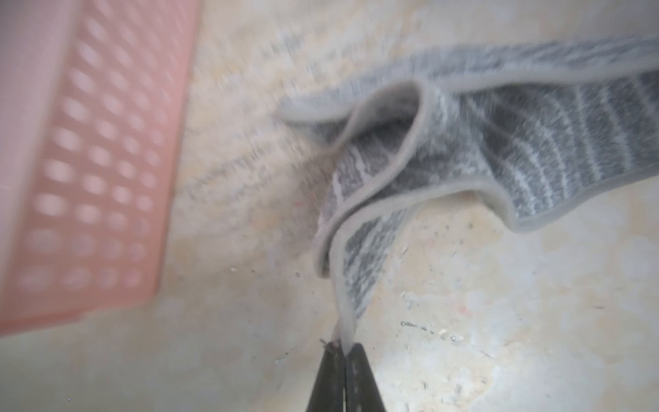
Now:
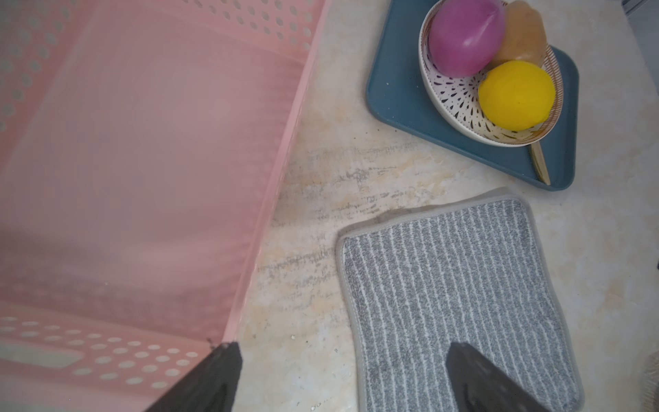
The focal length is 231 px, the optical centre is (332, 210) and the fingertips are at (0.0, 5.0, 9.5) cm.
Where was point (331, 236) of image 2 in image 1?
[264, 128]
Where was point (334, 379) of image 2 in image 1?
[301, 315]
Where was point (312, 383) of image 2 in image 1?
[270, 326]
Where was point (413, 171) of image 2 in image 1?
[368, 12]
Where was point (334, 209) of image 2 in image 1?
[263, 94]
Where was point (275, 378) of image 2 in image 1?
[216, 329]
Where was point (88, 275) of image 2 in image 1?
out of view
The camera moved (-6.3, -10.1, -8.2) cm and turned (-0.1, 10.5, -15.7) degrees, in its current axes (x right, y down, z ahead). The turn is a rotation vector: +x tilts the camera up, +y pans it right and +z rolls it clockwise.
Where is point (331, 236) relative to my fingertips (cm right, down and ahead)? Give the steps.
Same point in image 1: (264, 128)
Lens distortion: small
Without the rotation = (264, 128) rotated by (0.1, -10.5, 15.7) degrees = (243, 100)
Disparity in y = 100 - 236 = -136 px
Pixels from centre = 100 - 210 = -110 px
Depth = (focal length * move down - pixels from centre * move ahead) / disparity = (231 * (-10.1) - (-110) * (-8.2)) / (-136) = (-2333.1 - 902) / (-136) = -3235.1 / (-136) = 23.8 cm
Right of the camera: about -0.2 cm
Down from the camera: about 2.5 cm
Offset = (right, down, depth) - fingertips = (-0.2, 2.5, 23.8) - (0.0, 5.0, 9.5) = (-0.2, -2.5, 14.3) cm
Between the fingers? no
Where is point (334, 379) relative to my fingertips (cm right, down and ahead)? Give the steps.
Same point in image 1: (301, 315)
Lens distortion: small
Without the rotation = (301, 315) rotated by (0.1, -10.5, 15.7) degrees = (228, 301)
Disparity in x = 228 - 334 = -106 px
Pixels from centre = 228 - 332 = -104 px
Depth = (focal length * move right - pixels from centre * move ahead) / disparity = (231 * (-6.3) - (-104) * (-8.2)) / (-106) = (-1455.3 - 852.8) / (-106) = -2308.1 / (-106) = 21.8 cm
Right of the camera: about 0.1 cm
Down from the camera: about 14.9 cm
Offset = (right, down, depth) - fingertips = (0.1, 14.9, 21.8) - (0.0, 5.0, 9.5) = (0.1, 9.9, 12.3) cm
Between the fingers? no
